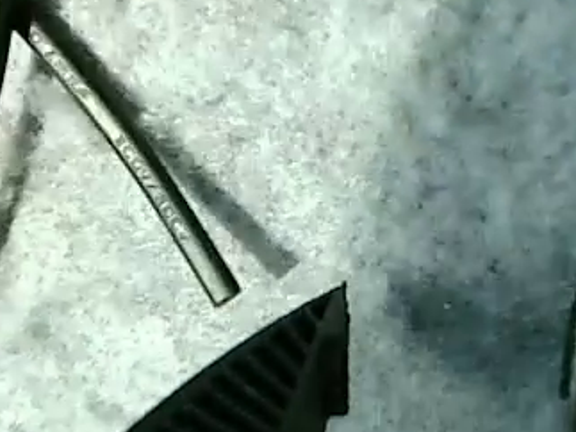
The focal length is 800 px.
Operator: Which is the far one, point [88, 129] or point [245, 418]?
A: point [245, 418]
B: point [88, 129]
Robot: B: point [88, 129]
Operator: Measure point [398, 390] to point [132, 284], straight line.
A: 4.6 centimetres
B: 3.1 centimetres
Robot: A: 4.6 centimetres
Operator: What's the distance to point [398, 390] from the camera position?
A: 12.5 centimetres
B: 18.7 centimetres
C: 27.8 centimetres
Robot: A: 12.5 centimetres
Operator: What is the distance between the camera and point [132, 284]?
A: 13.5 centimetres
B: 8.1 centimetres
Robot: A: 13.5 centimetres
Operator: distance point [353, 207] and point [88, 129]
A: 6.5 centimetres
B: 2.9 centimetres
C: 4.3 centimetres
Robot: C: 4.3 centimetres
